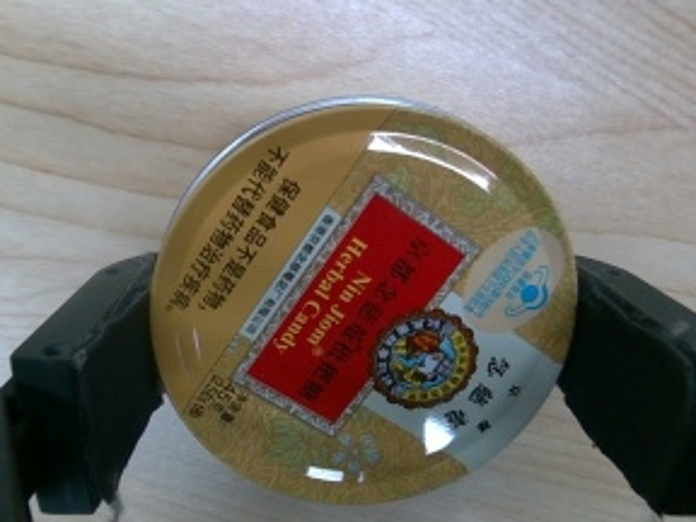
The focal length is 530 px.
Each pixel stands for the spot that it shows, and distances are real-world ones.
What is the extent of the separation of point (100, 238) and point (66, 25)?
0.129 feet

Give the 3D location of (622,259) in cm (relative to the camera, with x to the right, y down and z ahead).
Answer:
(5.8, 0.0, 11.5)

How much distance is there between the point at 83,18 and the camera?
9.0 centimetres

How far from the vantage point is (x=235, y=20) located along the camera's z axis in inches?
3.68

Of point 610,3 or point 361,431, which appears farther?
point 610,3

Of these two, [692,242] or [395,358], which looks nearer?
[395,358]

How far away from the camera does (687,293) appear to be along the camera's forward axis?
4.67 inches

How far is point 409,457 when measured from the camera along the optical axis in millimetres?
83

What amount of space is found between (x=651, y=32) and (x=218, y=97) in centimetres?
8.4

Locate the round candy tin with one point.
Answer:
[363, 298]

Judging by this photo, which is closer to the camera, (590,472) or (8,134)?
(8,134)

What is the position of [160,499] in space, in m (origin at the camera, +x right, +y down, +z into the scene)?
(-0.042, 0.054, 0.116)

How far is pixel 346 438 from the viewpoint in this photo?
0.266 feet

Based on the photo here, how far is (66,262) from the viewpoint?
0.330 ft

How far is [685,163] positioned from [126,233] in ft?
0.373

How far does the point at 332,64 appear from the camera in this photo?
0.320 ft

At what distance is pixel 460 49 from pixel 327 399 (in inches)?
2.71

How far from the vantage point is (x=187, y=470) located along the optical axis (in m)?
0.115
